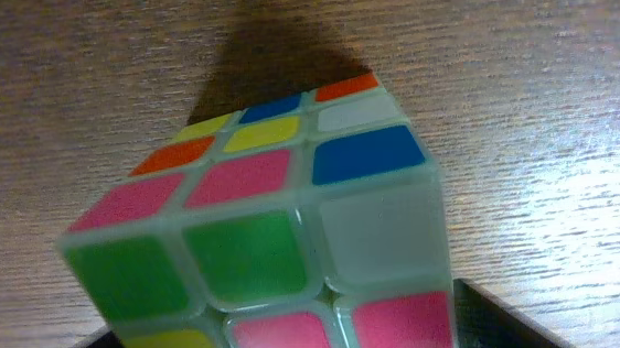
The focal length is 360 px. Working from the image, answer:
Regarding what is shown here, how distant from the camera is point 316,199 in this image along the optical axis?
0.154 feet

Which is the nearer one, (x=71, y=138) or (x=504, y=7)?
(x=504, y=7)

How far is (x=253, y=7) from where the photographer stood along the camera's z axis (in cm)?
8.9

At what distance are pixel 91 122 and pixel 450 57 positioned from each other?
0.10 meters

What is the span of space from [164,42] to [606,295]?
0.17m

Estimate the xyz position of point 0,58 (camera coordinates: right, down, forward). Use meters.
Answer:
(-0.083, -0.031, 0.099)

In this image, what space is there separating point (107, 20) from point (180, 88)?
0.02 metres

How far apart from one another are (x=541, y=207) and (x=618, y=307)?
59 millimetres

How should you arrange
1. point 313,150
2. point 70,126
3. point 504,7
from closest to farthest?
point 313,150
point 504,7
point 70,126

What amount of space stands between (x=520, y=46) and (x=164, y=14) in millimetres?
91

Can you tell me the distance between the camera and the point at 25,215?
0.12 meters

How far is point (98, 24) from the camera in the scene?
3.67 inches

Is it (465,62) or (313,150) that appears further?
(465,62)

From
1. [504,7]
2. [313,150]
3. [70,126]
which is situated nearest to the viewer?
[313,150]

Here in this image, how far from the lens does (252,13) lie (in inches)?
3.54

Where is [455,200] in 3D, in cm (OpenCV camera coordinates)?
(4.6, 0.9, 11.1)

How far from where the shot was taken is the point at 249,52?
3.71 inches

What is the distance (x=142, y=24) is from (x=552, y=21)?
0.10 meters

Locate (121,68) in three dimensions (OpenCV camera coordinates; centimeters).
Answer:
(-5.1, -2.8, 9.8)

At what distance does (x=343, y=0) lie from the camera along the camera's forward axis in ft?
0.29

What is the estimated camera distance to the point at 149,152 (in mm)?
109

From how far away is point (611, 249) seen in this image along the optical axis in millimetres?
116

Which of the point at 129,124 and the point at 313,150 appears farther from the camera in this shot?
the point at 129,124
